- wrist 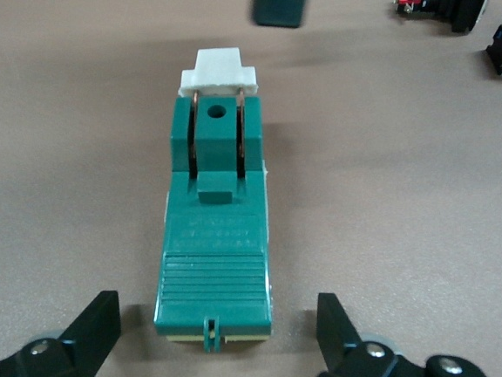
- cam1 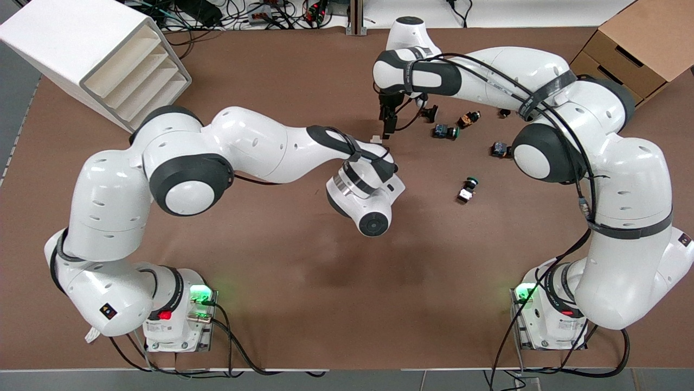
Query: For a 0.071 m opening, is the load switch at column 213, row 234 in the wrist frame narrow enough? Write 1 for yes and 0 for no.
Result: 1
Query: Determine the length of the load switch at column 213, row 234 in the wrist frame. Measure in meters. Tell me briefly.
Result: around 0.142 m
